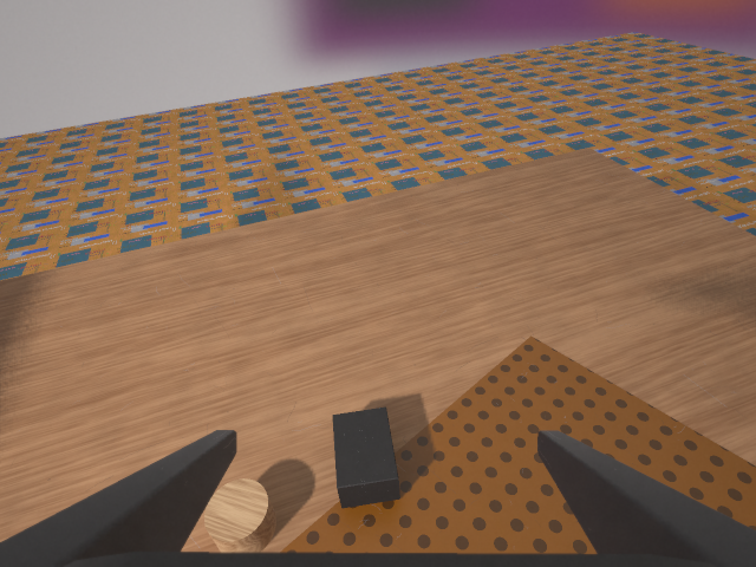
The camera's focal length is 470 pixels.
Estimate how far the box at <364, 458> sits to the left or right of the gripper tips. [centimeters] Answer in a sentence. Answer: The lateral shift required before the jaws line up with the box at <364, 458> is 2 cm left.
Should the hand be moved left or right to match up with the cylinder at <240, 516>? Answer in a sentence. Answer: In this image, the cylinder at <240, 516> sits on the gripper's left.
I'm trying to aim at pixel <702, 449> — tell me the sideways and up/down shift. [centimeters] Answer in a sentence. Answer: The lateral and vertical move bringing the gripper in line with pixel <702, 449> is 30 cm right and 13 cm down.
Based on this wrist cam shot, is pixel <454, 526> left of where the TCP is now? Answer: no
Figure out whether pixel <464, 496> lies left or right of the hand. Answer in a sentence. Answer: For alignment with pixel <464, 496>, the direction of travel is right.
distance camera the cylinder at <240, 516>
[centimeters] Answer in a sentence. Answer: Along the camera's viewing axis, the cylinder at <240, 516> is 39 cm out.
